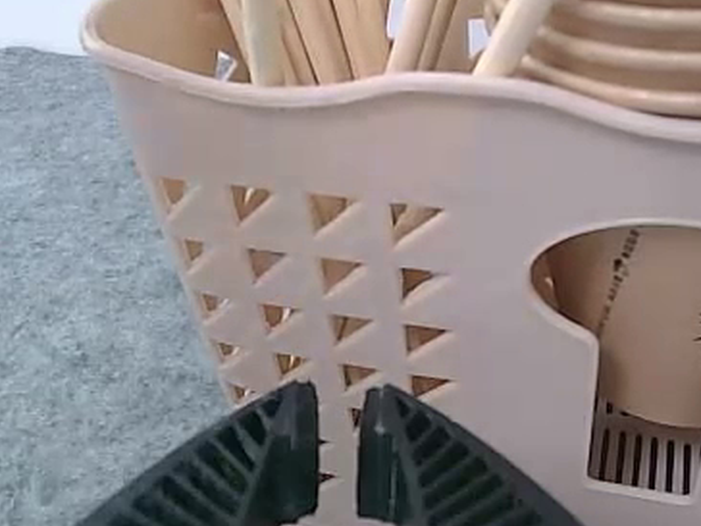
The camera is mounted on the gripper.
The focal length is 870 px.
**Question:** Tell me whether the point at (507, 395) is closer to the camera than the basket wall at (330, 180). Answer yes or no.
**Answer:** No.

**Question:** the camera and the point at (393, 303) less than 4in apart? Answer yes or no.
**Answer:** No.

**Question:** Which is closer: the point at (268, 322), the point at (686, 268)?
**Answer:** point at (686, 268)

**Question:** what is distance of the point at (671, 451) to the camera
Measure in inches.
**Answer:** 7.6

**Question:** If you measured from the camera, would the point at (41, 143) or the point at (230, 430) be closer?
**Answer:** point at (230, 430)

